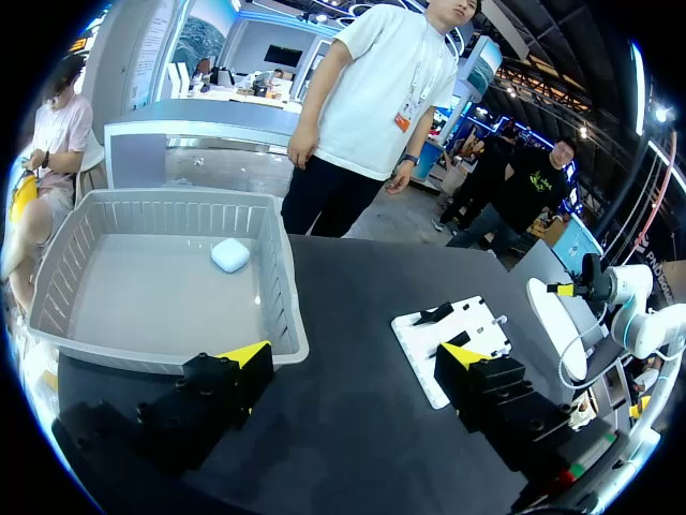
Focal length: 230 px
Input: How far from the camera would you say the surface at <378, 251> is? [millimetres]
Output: 450 mm
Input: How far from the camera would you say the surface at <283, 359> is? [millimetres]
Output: 158 mm
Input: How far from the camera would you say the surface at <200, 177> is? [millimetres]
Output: 1516 mm
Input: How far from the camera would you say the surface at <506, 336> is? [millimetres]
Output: 435 mm
